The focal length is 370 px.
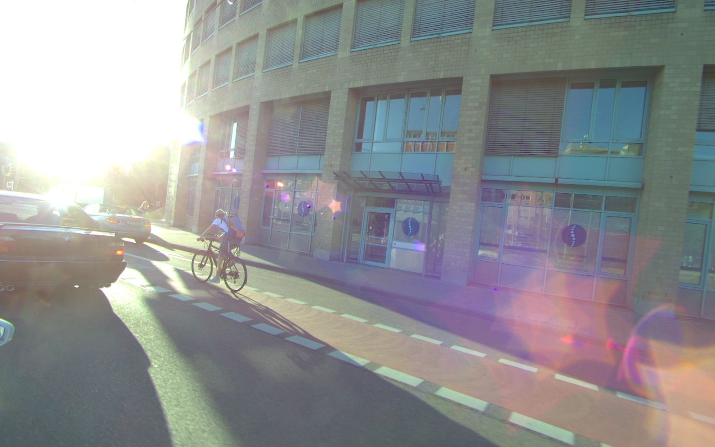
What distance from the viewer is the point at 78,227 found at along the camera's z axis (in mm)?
5490

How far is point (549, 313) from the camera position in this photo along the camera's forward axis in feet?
29.9

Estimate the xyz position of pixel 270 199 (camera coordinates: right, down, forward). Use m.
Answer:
(-4.49, -1.68, 18.73)

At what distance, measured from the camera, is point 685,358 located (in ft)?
21.9

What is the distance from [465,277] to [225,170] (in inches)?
612

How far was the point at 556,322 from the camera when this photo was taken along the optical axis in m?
8.31

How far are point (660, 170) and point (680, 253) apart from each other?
225 cm

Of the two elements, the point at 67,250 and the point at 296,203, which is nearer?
the point at 67,250

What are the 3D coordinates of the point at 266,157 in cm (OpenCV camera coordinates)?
(-466, -372, 1856)

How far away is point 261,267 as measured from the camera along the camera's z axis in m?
12.3

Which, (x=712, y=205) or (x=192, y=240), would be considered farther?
(x=192, y=240)

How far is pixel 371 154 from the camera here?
15.0 meters

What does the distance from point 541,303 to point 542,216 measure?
10.2 feet

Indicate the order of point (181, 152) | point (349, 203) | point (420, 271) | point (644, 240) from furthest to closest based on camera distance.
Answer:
point (181, 152) → point (349, 203) → point (420, 271) → point (644, 240)

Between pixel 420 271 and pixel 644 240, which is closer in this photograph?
pixel 644 240

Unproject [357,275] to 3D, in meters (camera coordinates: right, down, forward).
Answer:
(-0.04, 1.32, 11.90)

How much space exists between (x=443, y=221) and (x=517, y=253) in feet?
8.88

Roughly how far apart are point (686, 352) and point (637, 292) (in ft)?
13.0

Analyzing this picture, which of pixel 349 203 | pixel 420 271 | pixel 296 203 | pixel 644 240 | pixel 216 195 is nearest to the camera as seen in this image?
pixel 644 240

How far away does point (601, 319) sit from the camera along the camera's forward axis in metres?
9.00

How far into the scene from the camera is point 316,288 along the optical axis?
31.1 ft

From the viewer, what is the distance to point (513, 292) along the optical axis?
38.7 ft

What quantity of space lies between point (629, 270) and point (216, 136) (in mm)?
21182
